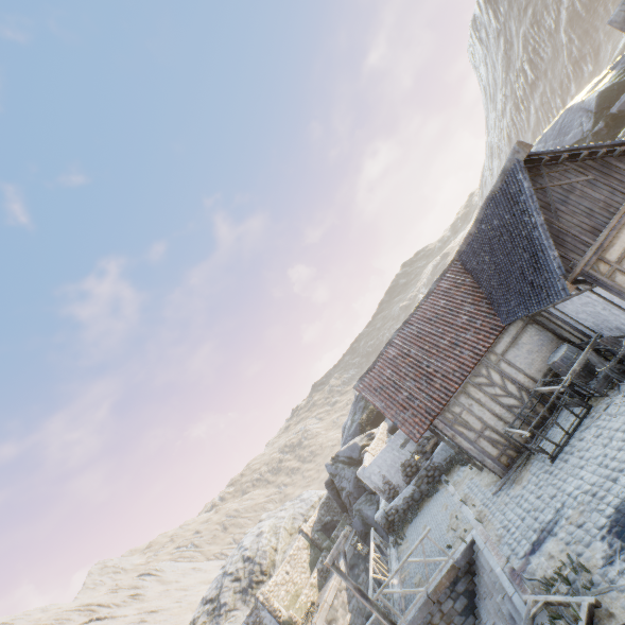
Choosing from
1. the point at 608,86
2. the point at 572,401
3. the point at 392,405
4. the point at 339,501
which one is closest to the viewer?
the point at 572,401

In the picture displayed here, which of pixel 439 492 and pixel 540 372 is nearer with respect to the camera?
pixel 540 372

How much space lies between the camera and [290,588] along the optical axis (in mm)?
22731

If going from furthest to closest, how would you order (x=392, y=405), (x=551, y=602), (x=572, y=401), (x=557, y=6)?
(x=557, y=6) > (x=392, y=405) > (x=572, y=401) > (x=551, y=602)

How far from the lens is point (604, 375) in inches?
388

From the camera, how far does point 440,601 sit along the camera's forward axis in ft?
35.0

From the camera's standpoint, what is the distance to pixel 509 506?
1016cm

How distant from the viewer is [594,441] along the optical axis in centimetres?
884

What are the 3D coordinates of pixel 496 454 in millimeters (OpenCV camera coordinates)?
(6353, 4945, 11671)

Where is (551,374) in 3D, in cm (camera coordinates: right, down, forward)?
(837, 218, 1189)

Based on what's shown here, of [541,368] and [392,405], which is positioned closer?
[541,368]

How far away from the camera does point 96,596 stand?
234 feet

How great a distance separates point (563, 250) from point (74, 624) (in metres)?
92.0

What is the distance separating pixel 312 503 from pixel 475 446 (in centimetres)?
2815

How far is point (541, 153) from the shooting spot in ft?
29.7

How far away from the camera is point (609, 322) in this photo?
9.67m

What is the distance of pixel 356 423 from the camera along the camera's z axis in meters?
33.2

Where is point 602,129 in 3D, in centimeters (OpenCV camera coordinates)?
(1730, -1085, 2061)

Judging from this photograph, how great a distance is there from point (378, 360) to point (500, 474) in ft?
20.9

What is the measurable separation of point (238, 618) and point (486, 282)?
98.2ft

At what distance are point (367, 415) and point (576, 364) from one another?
2549 centimetres

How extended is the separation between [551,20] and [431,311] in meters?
95.2
